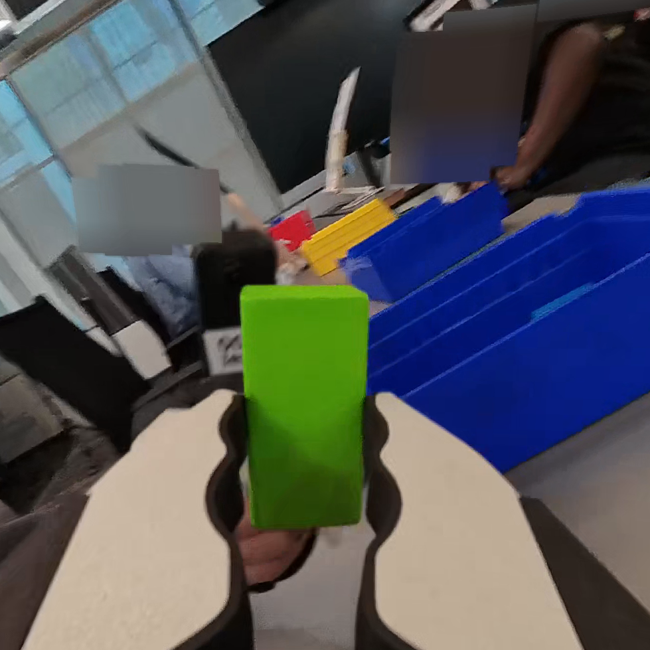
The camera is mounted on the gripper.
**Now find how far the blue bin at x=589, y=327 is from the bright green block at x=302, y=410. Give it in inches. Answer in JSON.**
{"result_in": 11.8}

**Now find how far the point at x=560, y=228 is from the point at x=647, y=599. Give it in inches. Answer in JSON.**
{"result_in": 15.8}

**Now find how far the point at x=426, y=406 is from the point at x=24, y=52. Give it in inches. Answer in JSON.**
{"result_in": 211.3}

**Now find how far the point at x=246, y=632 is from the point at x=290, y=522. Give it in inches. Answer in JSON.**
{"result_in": 2.6}

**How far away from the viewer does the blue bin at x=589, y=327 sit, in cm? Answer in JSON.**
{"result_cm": 36.9}

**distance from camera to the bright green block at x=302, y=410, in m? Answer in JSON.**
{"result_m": 0.131}

